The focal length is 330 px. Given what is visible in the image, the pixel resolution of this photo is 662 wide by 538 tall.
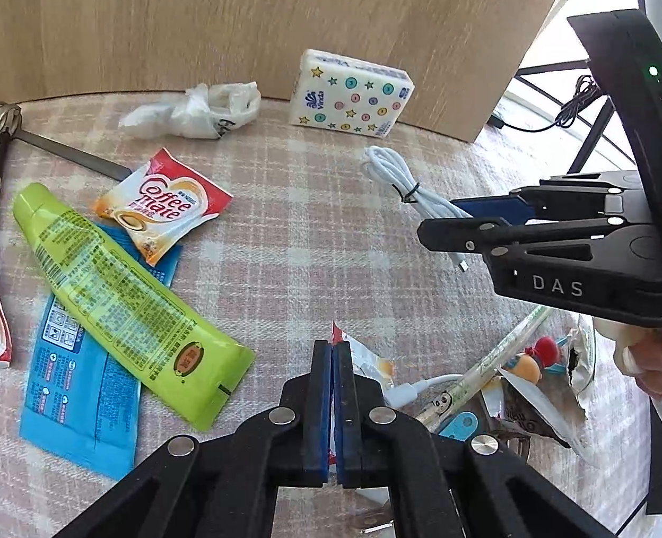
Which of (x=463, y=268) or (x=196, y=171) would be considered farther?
(x=463, y=268)

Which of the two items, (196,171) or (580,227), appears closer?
(580,227)

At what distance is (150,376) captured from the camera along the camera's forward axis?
0.12 metres

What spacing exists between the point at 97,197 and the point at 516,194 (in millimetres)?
240

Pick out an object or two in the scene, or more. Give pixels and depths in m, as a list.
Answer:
- checked desk [285,222]: 0.178 m

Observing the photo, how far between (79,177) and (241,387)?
157mm

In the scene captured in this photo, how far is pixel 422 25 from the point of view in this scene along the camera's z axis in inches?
6.75

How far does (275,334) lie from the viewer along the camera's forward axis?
0.504 feet

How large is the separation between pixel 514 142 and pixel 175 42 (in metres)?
0.34

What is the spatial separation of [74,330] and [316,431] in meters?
0.13

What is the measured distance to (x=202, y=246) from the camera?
159 mm

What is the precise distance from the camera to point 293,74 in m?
0.20

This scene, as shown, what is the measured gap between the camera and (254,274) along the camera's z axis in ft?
0.53

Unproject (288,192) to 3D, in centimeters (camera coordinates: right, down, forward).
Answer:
(-2.5, -4.5, 18.7)

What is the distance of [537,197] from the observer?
155mm

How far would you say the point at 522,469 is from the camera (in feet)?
0.17

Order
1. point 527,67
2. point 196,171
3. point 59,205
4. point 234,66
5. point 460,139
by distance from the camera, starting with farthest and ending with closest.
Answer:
point 527,67 > point 460,139 > point 234,66 > point 196,171 > point 59,205

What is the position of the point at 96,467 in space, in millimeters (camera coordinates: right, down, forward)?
(-105, 90, 97)
